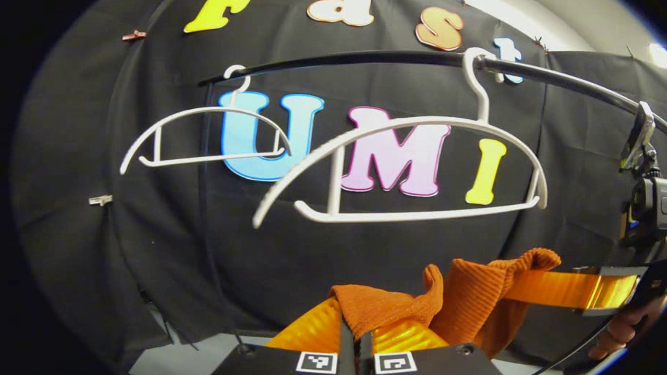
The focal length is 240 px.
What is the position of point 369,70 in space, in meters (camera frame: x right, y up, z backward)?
(0.107, 0.430, -0.661)

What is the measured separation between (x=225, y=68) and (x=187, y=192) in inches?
19.51

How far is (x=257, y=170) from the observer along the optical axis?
0.709 metres

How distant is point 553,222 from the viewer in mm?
788

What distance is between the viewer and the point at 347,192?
76.8 centimetres

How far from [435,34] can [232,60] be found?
2.392ft

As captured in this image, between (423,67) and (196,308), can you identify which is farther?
(196,308)

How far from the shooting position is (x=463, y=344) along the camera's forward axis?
0.190ft

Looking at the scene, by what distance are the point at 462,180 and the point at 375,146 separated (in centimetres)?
38.0

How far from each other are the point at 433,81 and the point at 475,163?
1.270 feet

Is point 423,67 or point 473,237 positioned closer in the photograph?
point 423,67

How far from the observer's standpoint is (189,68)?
1.949 ft

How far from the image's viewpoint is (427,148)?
0.739 m

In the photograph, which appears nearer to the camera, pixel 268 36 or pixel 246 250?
pixel 268 36

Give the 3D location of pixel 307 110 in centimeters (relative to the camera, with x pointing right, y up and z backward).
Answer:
(-8.5, 27.1, -68.1)

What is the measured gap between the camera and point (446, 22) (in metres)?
0.603

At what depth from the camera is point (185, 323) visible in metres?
0.812

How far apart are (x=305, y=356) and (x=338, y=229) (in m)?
0.723

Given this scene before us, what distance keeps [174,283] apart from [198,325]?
0.302 metres

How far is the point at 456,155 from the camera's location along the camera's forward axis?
75.4 centimetres

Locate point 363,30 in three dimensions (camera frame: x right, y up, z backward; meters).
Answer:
(0.084, 0.606, -0.614)
